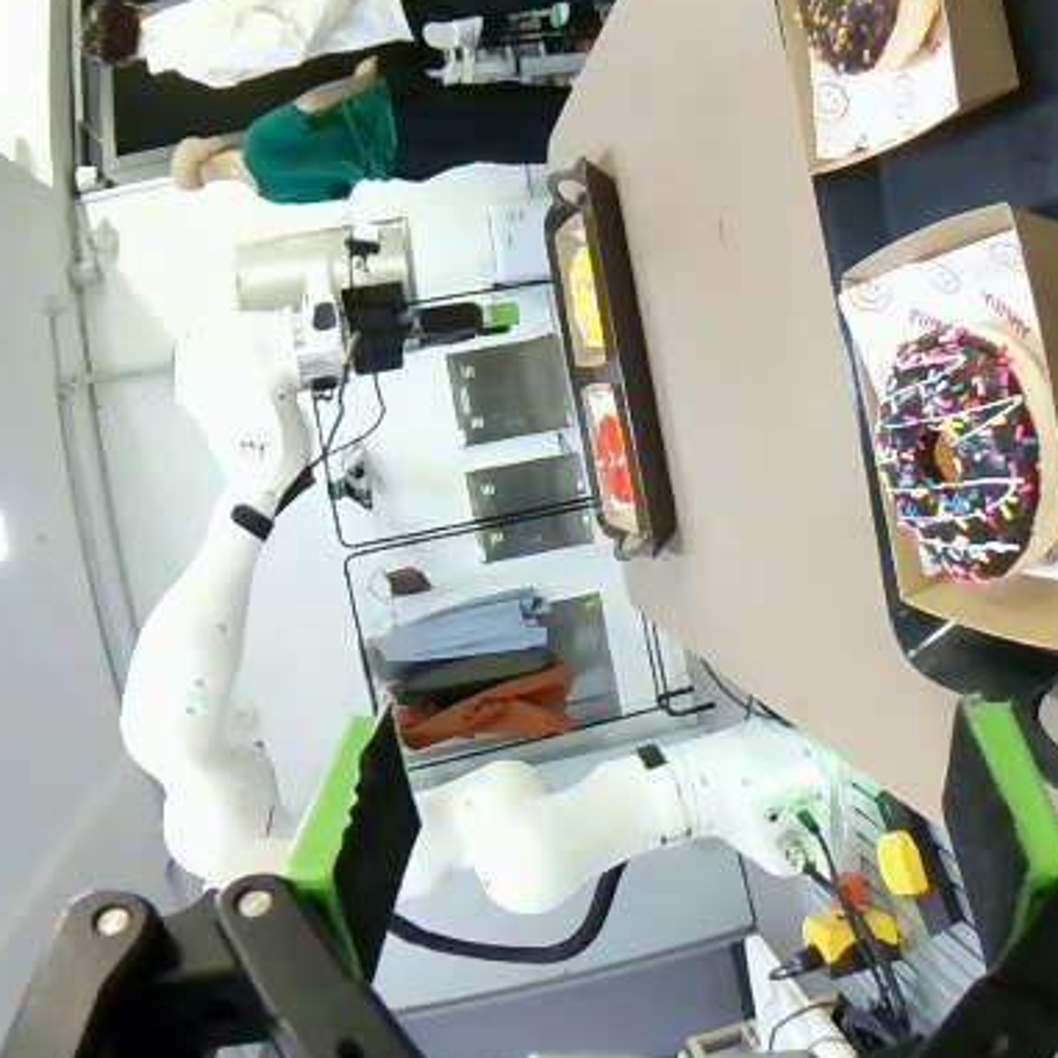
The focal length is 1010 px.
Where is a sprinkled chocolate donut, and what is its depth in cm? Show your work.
Position in the image: (959, 454)
Opposite edges: (959, 331), (959, 578)
Span in the image = 578 - 331 = 247 px
Actual span ≈ 9.0 cm
Depth = focal length × actual span / span in the image = 1010 × 9.0 / 247 = 36.8 cm
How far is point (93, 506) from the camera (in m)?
3.839
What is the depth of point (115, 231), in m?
4.193
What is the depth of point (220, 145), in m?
3.015
